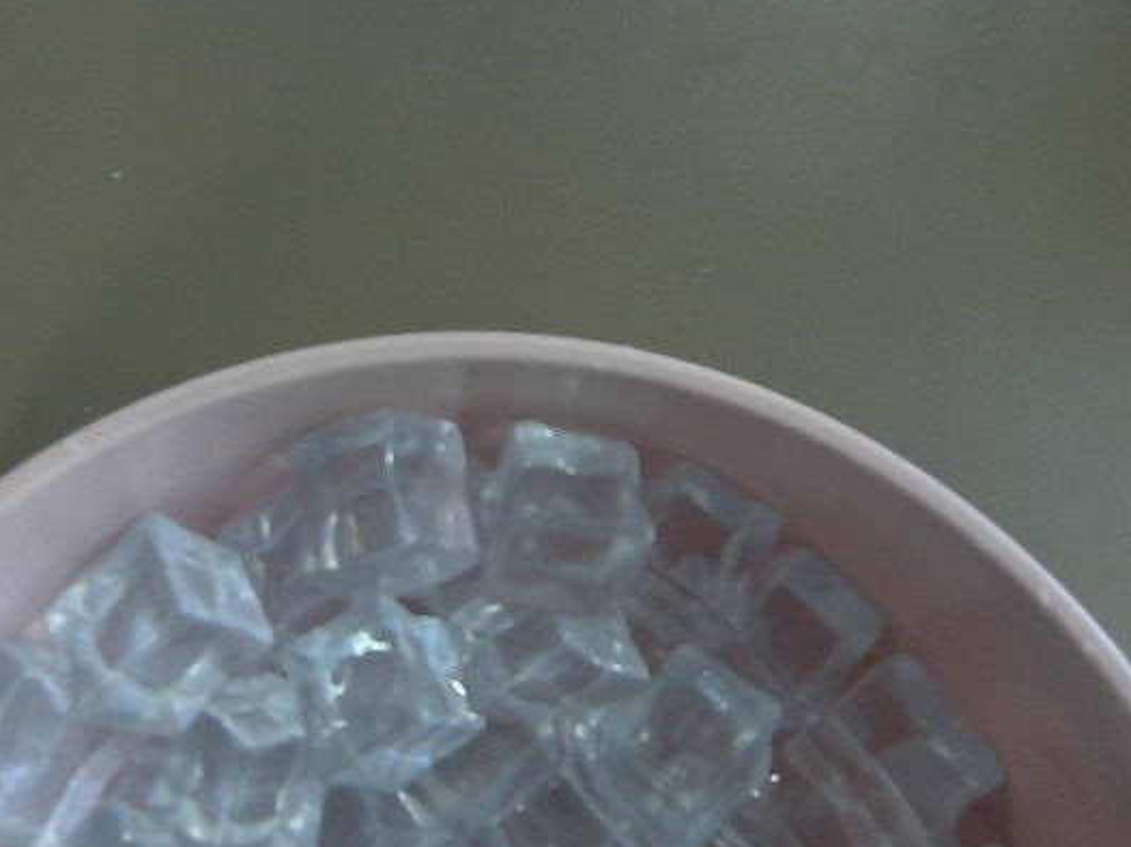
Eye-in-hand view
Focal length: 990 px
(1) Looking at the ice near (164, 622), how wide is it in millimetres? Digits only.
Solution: 33
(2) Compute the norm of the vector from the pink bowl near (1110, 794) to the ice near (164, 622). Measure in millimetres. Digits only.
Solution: 146
